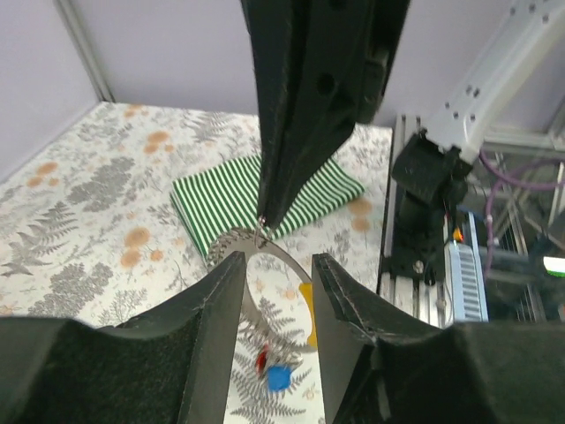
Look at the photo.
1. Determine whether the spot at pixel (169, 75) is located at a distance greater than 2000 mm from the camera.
no
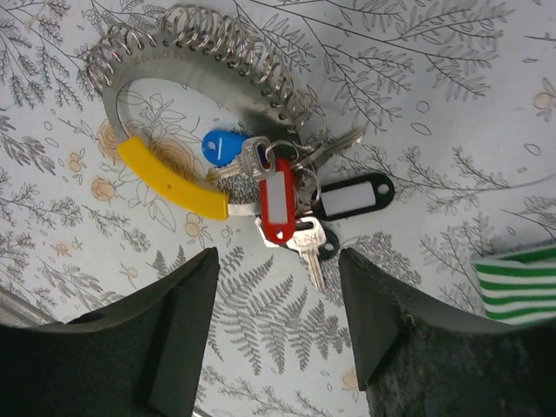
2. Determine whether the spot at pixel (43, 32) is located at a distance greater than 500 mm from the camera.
no
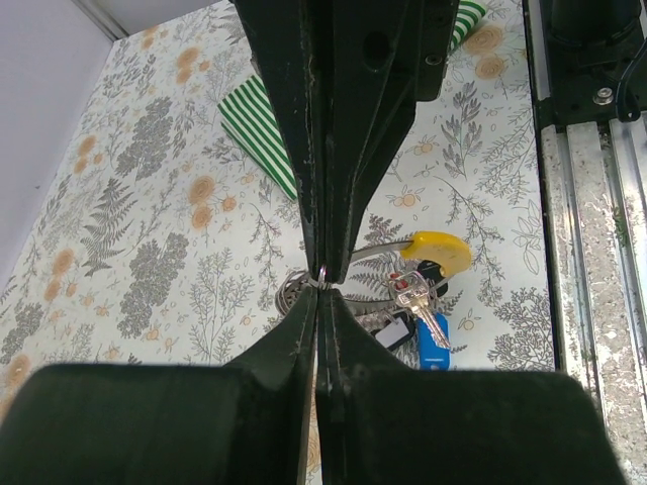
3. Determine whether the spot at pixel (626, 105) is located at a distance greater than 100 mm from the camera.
yes
